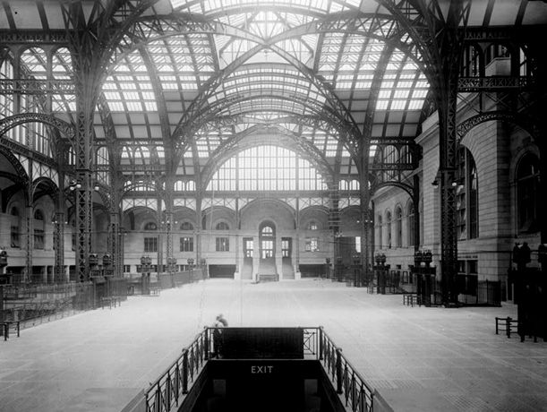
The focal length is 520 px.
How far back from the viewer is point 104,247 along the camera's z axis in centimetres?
6375

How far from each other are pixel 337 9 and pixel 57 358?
2739 cm

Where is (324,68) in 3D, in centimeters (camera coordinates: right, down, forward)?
(407, -1095, 4159)

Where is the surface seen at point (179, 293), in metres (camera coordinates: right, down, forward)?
(-6.48, 6.01, 35.97)

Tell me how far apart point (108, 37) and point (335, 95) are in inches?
871

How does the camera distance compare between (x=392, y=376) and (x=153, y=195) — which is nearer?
(x=392, y=376)

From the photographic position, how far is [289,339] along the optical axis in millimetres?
15000

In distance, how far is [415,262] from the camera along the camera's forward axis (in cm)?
2739

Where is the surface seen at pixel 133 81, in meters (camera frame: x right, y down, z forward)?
(-11.08, -9.83, 41.41)

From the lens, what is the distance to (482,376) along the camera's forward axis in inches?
450

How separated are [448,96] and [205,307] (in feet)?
51.2

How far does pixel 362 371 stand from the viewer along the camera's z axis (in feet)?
38.9

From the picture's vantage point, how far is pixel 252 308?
25.5 meters

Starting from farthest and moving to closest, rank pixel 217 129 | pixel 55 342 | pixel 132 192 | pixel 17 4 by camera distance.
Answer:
1. pixel 132 192
2. pixel 217 129
3. pixel 17 4
4. pixel 55 342

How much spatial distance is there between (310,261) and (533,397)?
52.8 m

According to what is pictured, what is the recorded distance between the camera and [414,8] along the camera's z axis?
1006 inches

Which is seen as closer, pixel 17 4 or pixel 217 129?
pixel 17 4

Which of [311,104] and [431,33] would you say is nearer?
[431,33]

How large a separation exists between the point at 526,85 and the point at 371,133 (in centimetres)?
2224

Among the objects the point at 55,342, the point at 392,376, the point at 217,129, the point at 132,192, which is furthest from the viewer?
the point at 132,192

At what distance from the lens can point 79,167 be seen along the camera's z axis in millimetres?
24344

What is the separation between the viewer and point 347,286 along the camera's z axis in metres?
43.2

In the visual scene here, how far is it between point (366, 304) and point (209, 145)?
34.6 m
